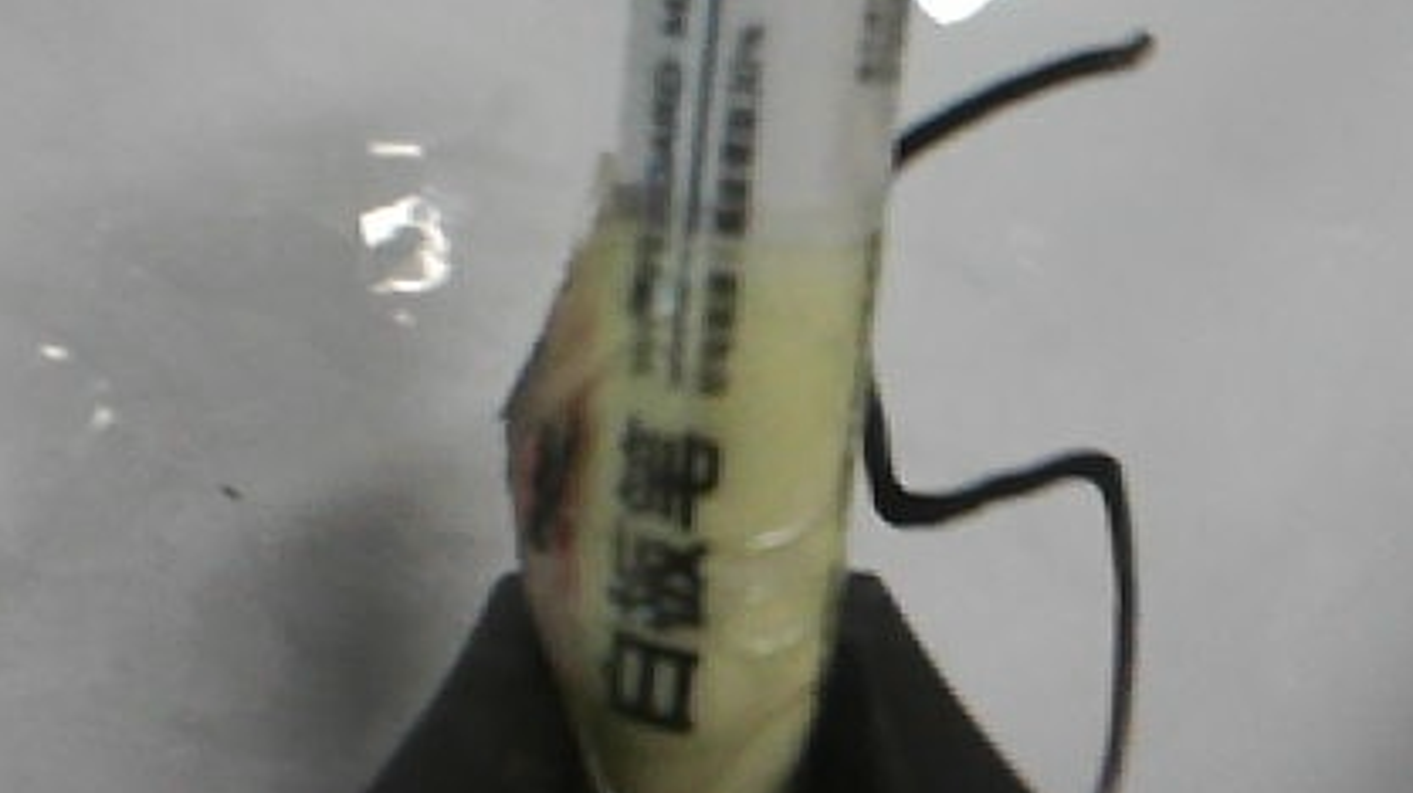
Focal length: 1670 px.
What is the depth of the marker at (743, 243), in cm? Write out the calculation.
True size ~ 1.6 cm
Edge pixels: (594, 225), (876, 260)
Apparent size = sqrt((876 - 594)**2 + (260 - 225)**2) = 284 px
Distance = focal length * true size / apparent size = 1670 * 1.6 / 284 = 9.4 cm
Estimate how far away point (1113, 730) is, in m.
0.20
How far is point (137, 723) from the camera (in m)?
0.14
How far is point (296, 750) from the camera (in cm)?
14.6
